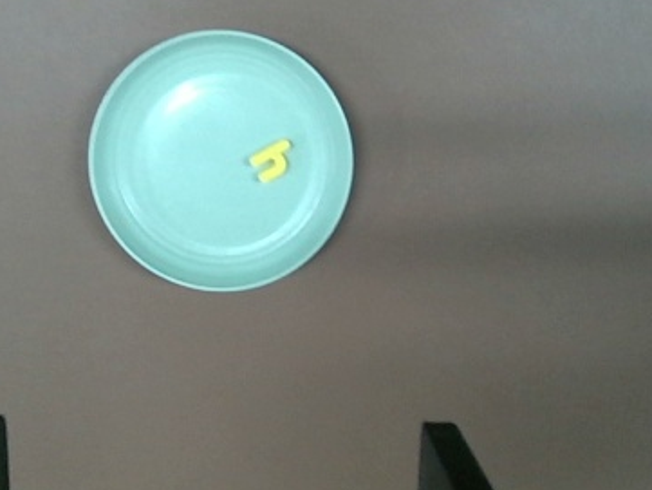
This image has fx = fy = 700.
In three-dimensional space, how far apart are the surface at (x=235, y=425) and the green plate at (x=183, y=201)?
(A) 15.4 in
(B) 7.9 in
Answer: B
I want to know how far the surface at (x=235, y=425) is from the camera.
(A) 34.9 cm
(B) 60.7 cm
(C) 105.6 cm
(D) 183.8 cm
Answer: B
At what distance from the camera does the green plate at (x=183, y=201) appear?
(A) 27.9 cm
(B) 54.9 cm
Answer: B
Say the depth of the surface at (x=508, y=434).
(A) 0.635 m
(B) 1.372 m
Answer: A
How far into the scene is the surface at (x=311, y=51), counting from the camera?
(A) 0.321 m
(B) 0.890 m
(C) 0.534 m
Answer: C
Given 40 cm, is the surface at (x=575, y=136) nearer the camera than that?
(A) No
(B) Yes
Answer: A
